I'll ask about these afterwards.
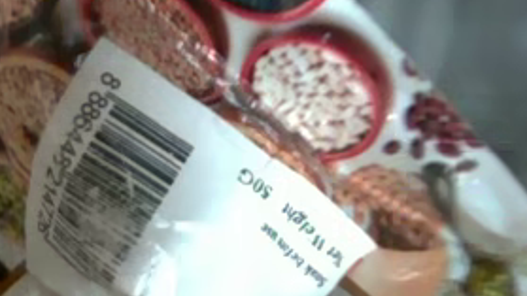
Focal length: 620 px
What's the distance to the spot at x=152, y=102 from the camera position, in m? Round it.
0.09 m

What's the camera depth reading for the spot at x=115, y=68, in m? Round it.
0.09 m

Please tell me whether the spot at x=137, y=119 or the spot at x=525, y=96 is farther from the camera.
The spot at x=525, y=96

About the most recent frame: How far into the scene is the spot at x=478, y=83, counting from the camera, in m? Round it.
0.12 m

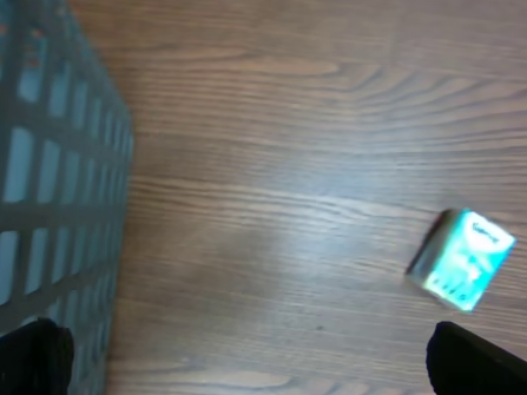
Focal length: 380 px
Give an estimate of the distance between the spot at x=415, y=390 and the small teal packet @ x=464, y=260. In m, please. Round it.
0.12 m

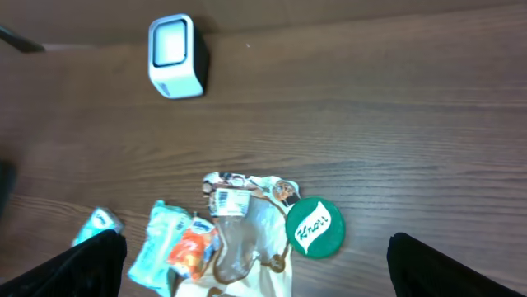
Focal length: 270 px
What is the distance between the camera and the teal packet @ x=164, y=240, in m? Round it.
0.40 m

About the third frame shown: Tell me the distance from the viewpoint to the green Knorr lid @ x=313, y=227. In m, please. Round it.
0.29 m

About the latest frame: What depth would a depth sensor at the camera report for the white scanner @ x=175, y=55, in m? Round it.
0.46 m

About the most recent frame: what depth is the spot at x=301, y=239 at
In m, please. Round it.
0.29 m

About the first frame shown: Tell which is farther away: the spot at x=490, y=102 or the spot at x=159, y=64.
The spot at x=490, y=102

